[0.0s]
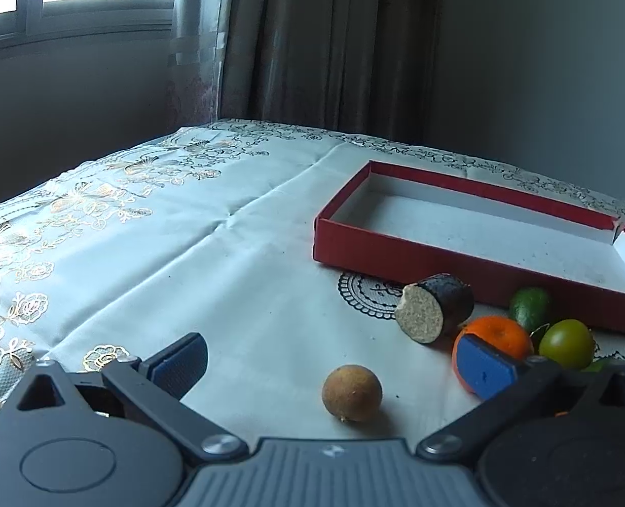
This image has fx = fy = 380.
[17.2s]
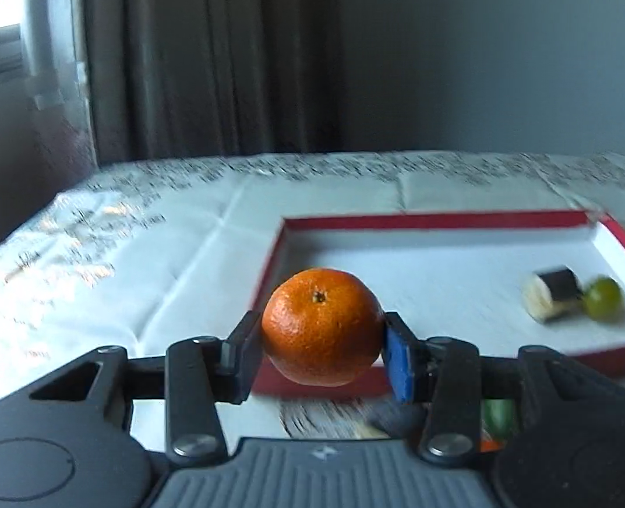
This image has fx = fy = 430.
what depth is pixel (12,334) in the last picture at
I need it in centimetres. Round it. Maybe 31cm.
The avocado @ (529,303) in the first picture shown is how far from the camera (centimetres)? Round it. Roughly 21cm.
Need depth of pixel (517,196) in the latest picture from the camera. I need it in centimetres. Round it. I'd say 49cm.
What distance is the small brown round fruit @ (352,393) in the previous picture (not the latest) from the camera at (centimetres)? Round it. It's about 15cm away.
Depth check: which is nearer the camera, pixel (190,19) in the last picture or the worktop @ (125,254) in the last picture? The worktop @ (125,254) in the last picture is the nearer one.
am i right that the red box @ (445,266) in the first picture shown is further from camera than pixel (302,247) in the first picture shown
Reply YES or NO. NO.
